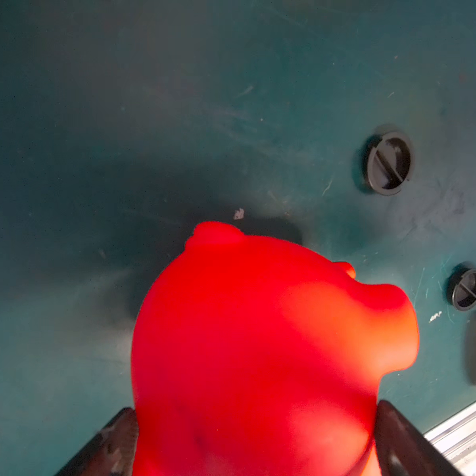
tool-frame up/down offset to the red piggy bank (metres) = up by 0.026
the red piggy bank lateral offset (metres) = right by 0.005
